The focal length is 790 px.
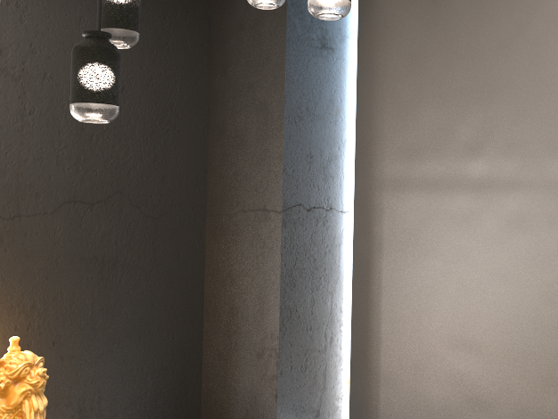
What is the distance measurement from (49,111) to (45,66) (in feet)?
0.70

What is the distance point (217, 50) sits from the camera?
4242 millimetres

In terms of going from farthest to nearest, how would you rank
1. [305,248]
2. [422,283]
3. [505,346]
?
[305,248], [422,283], [505,346]

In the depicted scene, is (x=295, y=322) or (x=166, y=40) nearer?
(x=295, y=322)

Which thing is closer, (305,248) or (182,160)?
(305,248)

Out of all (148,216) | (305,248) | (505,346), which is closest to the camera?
(505,346)

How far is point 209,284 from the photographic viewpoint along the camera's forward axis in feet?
14.0

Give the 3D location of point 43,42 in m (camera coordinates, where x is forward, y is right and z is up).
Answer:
(3.76, -1.10, 0.79)

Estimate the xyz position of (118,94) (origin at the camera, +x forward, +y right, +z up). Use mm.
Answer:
(2063, -414, 297)

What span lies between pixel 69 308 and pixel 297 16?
1.78 meters

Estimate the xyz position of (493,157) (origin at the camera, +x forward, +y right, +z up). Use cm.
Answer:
(328, 91, 22)

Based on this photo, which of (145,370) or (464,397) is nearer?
(464,397)

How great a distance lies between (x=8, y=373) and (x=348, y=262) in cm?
167

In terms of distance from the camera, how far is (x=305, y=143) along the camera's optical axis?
3.84 m

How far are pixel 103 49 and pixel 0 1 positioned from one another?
6.23 ft

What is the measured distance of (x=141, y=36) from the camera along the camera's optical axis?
4.06 m

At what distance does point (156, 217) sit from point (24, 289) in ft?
2.43

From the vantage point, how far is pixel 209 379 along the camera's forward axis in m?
4.27

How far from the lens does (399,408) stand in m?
3.72

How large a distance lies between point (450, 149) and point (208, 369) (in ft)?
5.87

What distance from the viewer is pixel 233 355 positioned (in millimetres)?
4079

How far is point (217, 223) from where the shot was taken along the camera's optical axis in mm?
4217

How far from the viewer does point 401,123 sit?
147 inches
